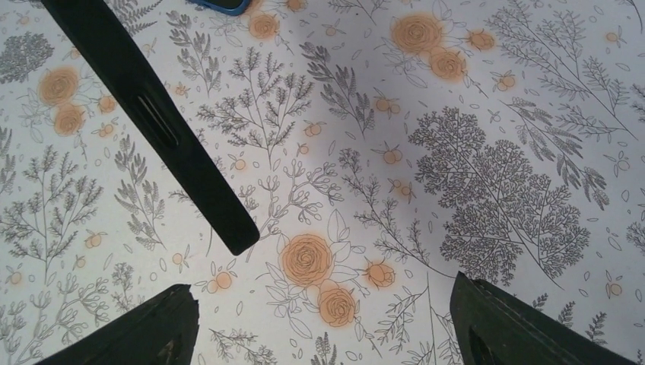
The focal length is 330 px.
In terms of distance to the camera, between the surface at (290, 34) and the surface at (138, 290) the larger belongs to the surface at (290, 34).
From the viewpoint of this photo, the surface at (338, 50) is 29.5 centimetres away.
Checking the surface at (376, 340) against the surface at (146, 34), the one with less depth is the surface at (376, 340).
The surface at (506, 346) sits 7.3 centimetres from the camera.
